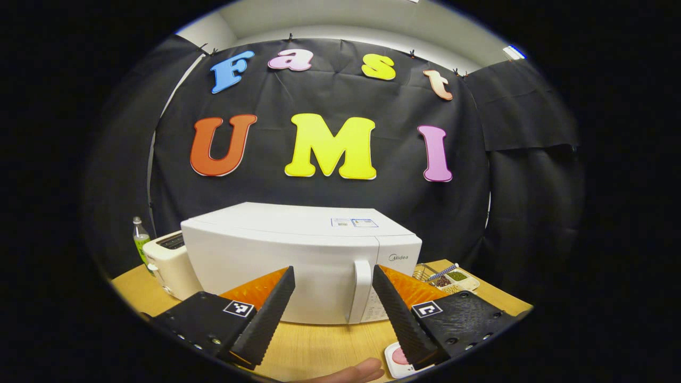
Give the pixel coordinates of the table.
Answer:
(319, 348)

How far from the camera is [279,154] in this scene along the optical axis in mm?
584

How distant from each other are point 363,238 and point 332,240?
0.148ft

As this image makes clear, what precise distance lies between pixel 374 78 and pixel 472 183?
756 millimetres

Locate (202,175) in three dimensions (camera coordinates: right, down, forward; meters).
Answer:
(-0.538, -0.086, 0.514)

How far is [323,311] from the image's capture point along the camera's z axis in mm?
212

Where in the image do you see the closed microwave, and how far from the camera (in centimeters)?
(298, 260), 20.0 centimeters

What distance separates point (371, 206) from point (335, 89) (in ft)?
1.917

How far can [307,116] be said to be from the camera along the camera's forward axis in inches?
23.43

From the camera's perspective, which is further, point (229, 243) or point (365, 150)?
point (365, 150)

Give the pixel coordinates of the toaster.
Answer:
[167, 263]

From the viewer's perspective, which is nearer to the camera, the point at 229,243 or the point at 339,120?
the point at 229,243

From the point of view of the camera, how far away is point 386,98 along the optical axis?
63.8cm

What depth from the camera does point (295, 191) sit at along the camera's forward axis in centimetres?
59.6

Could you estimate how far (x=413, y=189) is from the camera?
626mm

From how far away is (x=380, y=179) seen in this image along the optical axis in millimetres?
626

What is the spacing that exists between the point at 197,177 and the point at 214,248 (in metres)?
0.527

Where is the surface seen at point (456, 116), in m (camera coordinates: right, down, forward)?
(0.630, -0.477, 0.653)

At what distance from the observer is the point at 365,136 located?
627mm

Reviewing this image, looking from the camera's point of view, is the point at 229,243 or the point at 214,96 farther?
the point at 214,96

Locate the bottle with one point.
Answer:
(141, 238)
